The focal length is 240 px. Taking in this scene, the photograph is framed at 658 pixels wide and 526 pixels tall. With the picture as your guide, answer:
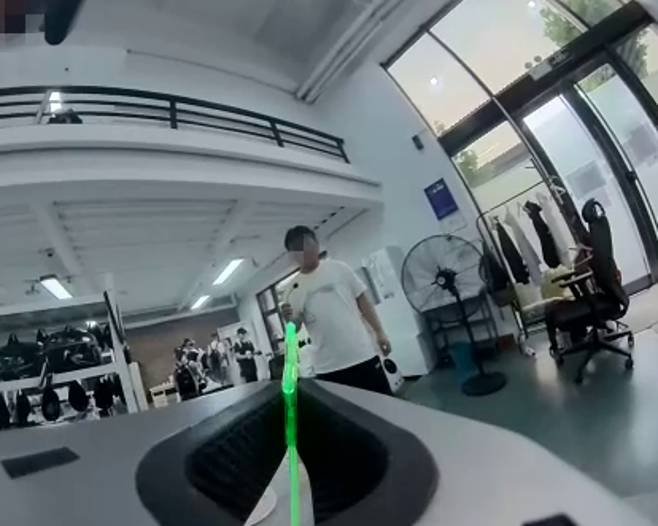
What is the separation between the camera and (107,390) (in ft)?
4.082

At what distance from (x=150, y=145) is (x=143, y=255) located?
202.2 cm

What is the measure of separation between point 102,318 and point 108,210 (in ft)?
3.572

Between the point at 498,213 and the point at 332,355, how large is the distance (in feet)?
8.058

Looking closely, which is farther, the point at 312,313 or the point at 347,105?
the point at 347,105

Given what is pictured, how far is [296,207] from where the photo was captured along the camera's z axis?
10.788 feet

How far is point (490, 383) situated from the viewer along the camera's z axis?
1.826 m

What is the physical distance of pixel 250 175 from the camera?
200.4 cm

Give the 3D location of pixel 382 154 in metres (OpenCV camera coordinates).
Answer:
(0.810, -1.578, 3.380)

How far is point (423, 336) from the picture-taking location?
2809 mm

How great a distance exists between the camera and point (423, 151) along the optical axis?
9.796 ft

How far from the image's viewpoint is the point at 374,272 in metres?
3.254

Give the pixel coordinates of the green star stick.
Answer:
[293, 464]

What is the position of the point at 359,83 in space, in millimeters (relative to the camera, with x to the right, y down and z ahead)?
(591, -2928, 3436)

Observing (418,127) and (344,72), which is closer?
(418,127)

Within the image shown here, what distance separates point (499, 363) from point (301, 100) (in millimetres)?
4781

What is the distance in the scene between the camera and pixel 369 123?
135.34 inches

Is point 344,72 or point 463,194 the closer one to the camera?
point 463,194
